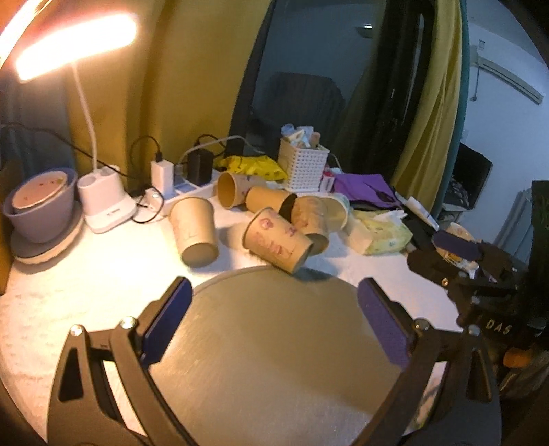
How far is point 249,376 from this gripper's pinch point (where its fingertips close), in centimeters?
12.4

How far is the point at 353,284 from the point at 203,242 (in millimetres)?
229

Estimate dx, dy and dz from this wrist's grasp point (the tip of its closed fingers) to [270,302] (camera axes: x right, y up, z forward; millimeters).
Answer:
(-3, -65, 116)

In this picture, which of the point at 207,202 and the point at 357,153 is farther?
the point at 357,153

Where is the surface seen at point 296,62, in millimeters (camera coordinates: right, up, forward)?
(72, 489, 507)

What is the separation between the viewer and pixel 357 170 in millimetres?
1095

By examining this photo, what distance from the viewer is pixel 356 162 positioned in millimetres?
1082

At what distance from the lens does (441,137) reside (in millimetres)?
777

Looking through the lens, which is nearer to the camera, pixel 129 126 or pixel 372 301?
pixel 372 301

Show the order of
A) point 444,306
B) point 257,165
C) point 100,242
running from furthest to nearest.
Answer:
point 257,165, point 444,306, point 100,242

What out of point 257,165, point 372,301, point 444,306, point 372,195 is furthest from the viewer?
point 372,195

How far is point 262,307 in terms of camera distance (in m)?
0.239

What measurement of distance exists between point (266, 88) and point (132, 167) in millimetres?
405

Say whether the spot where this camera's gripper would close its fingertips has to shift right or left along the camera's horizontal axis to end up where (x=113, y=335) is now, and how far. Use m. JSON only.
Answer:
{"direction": "left", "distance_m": 0.065}

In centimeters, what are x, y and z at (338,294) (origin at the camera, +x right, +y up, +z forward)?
(9.2, -10.3, 27.4)

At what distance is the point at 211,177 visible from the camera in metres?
0.447

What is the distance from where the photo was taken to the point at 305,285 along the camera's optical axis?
0.919 feet

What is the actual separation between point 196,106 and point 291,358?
0.435m

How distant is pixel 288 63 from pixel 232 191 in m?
0.436

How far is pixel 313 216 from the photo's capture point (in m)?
0.330

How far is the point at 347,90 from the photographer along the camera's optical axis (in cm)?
76.6

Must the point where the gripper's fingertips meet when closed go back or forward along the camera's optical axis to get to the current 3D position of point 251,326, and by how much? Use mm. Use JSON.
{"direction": "forward", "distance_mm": 84}

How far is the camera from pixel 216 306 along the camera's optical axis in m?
0.227

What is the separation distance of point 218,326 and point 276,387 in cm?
9.2

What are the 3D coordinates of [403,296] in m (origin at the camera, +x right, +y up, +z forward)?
(0.219, -0.126, 0.289)

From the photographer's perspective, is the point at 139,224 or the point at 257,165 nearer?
the point at 139,224

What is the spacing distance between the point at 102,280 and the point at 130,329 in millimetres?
222
